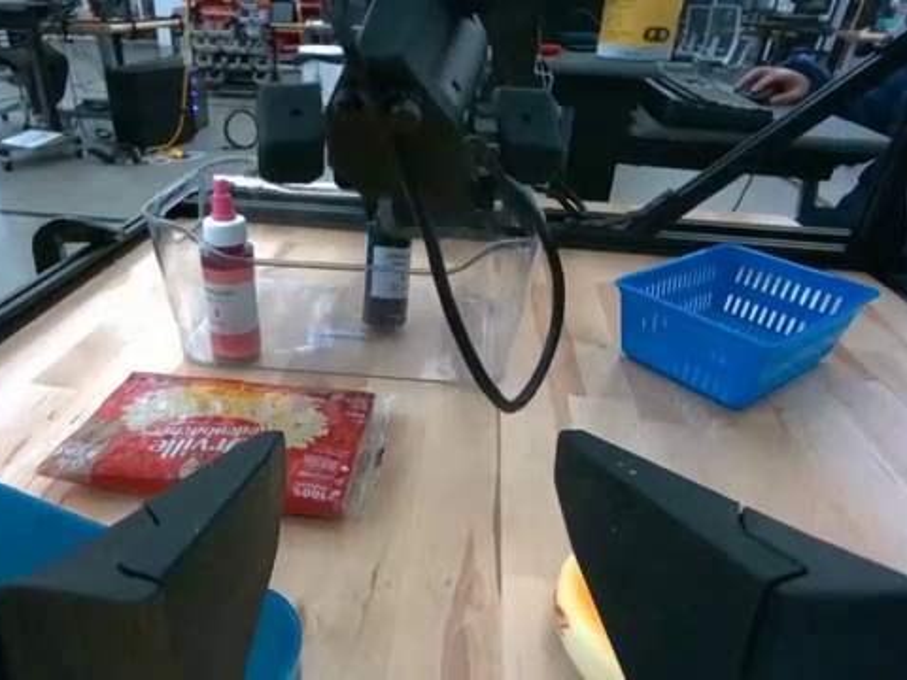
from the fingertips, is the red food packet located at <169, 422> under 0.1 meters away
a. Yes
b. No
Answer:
b. No
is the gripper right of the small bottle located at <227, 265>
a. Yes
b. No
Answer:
a. Yes
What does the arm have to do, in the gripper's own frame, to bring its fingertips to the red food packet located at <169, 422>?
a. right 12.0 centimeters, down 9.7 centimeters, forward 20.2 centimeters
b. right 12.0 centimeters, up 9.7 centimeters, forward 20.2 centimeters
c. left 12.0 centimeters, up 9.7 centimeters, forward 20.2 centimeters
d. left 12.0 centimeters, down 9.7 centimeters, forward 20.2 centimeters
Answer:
d. left 12.0 centimeters, down 9.7 centimeters, forward 20.2 centimeters
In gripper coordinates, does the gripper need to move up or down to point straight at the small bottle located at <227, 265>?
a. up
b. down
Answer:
b. down
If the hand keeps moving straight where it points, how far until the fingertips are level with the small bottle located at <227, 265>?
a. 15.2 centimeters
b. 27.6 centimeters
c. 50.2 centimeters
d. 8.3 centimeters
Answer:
b. 27.6 centimeters
